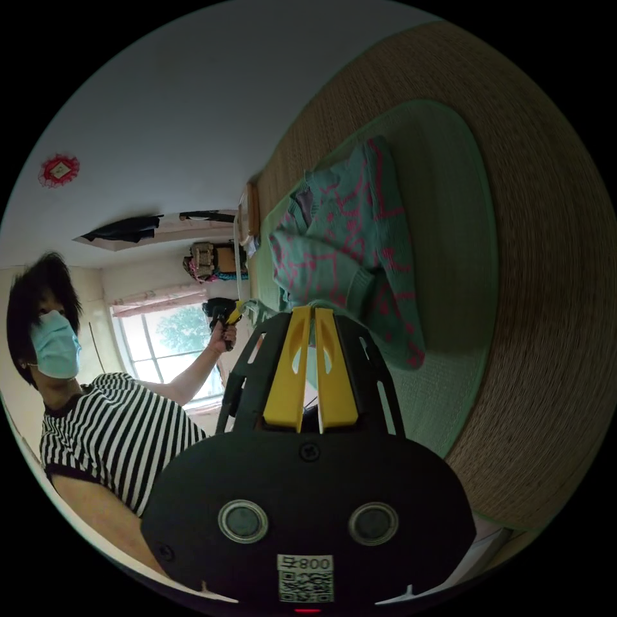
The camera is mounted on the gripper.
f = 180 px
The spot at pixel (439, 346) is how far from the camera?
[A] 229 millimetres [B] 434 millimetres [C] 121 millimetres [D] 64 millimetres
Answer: [A]
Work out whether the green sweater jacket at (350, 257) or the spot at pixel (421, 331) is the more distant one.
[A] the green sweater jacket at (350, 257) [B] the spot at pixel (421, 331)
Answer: [A]
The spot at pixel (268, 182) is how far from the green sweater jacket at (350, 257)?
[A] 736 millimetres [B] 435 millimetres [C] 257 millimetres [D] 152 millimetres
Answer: [A]
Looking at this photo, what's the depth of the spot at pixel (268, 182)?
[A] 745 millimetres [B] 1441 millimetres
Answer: [A]
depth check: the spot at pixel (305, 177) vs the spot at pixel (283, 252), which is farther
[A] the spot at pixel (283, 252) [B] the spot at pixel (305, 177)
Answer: [A]
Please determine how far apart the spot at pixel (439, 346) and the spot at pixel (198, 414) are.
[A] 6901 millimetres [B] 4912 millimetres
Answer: [B]
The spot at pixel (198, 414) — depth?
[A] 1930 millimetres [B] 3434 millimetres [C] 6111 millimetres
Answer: [B]
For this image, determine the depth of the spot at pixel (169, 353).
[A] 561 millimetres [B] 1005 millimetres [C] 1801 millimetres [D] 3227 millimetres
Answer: [D]
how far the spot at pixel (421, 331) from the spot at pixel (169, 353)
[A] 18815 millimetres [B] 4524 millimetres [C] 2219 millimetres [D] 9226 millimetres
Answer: [B]
